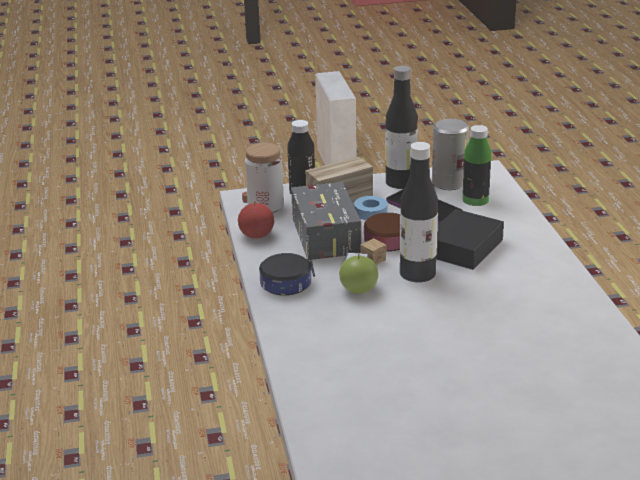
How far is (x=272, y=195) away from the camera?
199.7cm

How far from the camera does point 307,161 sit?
6.692 ft

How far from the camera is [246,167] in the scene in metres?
1.987

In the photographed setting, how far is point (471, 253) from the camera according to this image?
1.813 meters

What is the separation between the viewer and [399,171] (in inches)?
81.68

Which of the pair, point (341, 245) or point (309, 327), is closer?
point (309, 327)

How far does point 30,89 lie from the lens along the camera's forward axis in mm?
4392

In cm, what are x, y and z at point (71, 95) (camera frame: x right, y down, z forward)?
(-97.8, -56.9, 432.4)

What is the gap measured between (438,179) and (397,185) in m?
0.078

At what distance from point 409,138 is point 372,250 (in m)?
0.307

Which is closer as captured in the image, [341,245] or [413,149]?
[413,149]

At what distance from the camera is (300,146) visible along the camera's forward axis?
6.642 feet

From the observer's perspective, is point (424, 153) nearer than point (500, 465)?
No

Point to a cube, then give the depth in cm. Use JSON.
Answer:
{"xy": [374, 250], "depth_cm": 183.2}

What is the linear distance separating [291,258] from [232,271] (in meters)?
1.332

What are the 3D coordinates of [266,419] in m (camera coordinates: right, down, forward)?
(-0.124, 0.415, 2.539)

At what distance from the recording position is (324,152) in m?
3.684

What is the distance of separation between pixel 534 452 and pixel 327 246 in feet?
1.887
